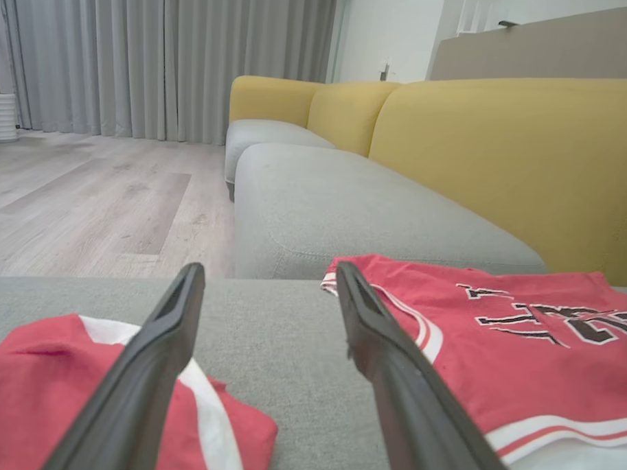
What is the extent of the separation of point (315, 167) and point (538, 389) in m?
0.830

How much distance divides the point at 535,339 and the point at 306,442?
20.6cm

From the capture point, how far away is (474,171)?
95.6cm

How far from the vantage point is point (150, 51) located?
9.613 feet

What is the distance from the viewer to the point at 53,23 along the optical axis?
2.639 metres

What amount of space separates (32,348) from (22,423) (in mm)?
33

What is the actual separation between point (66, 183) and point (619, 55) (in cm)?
222.2

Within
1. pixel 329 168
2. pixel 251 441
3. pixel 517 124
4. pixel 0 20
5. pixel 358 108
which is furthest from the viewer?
pixel 0 20

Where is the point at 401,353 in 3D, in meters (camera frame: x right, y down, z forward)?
(0.020, 0.027, 0.078)

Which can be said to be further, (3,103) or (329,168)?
(3,103)

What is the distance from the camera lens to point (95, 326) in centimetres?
19.2

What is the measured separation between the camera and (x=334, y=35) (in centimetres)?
322.6

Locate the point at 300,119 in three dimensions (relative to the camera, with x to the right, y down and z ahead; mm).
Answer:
(-106, -899, 2655)

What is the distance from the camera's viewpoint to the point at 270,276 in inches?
21.74

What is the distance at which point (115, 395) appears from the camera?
5.8 cm

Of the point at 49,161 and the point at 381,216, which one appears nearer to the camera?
the point at 381,216

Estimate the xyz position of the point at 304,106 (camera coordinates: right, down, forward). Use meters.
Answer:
(-0.073, -0.987, 2.624)

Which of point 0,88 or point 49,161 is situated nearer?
point 49,161

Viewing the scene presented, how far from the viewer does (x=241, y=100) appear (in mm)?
2597

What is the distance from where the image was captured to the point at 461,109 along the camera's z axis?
3.452 ft

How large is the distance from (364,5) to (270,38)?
3.240 ft

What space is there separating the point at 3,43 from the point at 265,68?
235.2 cm

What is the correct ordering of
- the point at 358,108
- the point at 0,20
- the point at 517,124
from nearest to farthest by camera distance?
the point at 517,124 < the point at 358,108 < the point at 0,20
